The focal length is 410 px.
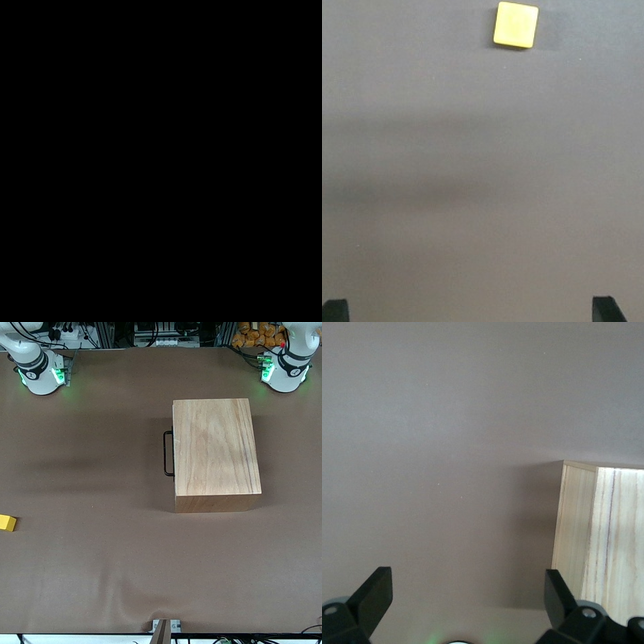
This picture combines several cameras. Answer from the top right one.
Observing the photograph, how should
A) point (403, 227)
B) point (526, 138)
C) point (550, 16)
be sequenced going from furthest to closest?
point (403, 227)
point (526, 138)
point (550, 16)

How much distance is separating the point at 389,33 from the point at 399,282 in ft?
1.252

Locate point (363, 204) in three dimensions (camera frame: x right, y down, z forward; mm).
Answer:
(-182, 66, 636)

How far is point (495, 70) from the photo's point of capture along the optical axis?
1.879ft

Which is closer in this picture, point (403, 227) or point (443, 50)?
point (443, 50)

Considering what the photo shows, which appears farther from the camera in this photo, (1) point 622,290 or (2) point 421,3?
(1) point 622,290

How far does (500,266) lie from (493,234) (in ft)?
0.187

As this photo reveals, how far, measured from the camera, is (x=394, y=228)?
0.644 meters

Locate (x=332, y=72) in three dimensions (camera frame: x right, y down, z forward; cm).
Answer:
(-21.3, -12.6, 58.8)

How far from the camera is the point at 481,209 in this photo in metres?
0.626

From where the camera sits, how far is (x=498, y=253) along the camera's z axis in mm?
642

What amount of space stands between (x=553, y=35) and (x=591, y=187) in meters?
0.224

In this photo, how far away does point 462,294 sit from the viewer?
665mm

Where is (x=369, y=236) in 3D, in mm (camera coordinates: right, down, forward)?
(-176, 117, 650)

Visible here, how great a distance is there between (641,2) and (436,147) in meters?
0.345

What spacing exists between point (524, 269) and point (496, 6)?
1.288 feet

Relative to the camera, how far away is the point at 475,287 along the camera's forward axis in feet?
2.164

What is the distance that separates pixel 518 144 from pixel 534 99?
0.224 ft

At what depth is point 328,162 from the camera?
0.623 m

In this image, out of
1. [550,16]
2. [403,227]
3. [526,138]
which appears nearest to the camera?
[550,16]

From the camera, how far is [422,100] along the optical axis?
1.935ft

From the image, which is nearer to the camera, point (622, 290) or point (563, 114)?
point (563, 114)

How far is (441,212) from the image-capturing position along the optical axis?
63.1 cm
